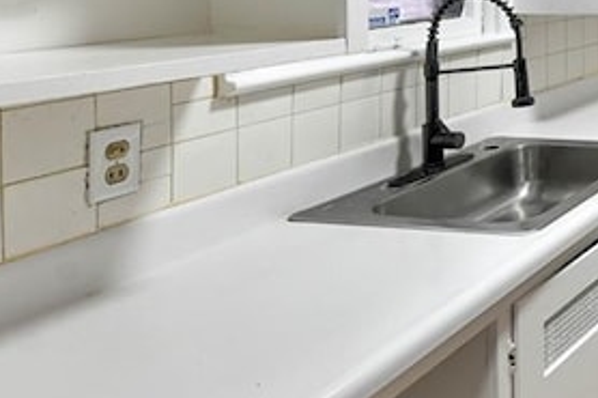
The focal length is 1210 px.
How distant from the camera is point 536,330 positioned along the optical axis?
200 cm

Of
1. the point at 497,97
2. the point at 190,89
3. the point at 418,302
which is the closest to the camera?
the point at 418,302

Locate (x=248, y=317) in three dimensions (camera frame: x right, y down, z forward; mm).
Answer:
(-67, 160, 1689)

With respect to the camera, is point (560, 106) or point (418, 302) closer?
point (418, 302)

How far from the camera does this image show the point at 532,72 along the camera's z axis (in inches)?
140

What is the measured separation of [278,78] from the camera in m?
2.27

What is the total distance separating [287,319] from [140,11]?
1.83 ft

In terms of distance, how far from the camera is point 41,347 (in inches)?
63.1

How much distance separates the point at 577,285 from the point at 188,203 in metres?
0.71

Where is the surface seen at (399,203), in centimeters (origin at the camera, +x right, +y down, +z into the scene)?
(21, 1, 249)

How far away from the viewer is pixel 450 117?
9.91 ft

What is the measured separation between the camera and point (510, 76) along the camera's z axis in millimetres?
3355

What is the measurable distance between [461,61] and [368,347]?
1.66 meters

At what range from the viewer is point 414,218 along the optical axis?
2.38 m

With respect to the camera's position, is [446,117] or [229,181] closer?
[229,181]

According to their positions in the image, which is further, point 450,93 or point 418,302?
point 450,93

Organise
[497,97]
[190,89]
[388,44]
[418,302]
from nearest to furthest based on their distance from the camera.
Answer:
[418,302] → [190,89] → [388,44] → [497,97]

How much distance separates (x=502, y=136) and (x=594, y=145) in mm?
287

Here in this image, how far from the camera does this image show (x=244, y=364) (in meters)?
1.49

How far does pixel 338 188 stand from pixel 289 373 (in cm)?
105

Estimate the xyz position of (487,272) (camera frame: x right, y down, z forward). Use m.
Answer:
(0.29, 0.11, 1.83)

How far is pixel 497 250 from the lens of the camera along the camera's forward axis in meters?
1.97

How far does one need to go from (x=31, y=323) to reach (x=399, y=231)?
2.36ft
